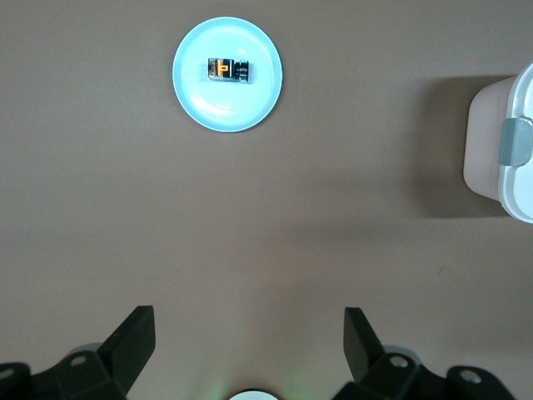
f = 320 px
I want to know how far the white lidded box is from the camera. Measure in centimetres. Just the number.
44.6
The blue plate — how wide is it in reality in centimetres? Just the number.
18.6
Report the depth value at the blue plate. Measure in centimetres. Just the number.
56.8
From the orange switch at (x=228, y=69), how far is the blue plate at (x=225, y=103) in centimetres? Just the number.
6.2
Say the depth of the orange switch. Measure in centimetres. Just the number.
52.3
